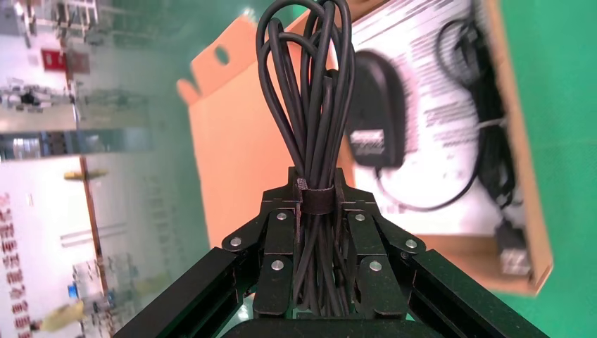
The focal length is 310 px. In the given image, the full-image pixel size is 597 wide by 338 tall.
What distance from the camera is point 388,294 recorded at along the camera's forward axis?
0.083 metres

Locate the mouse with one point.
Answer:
(376, 120)

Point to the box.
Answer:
[231,155]

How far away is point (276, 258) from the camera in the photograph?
9.8 cm

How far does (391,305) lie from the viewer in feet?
0.261

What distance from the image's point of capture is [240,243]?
0.355 feet

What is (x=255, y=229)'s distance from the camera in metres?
0.117

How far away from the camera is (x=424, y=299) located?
9.8 cm

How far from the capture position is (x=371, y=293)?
0.273 feet
